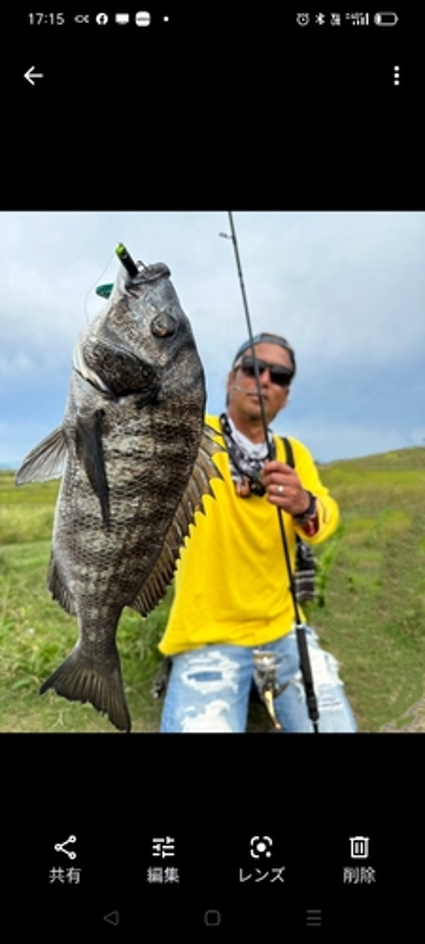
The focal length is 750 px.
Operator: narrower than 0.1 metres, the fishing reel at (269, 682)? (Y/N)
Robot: Y.
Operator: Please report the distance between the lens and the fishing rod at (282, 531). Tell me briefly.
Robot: 1.70 metres from the camera.
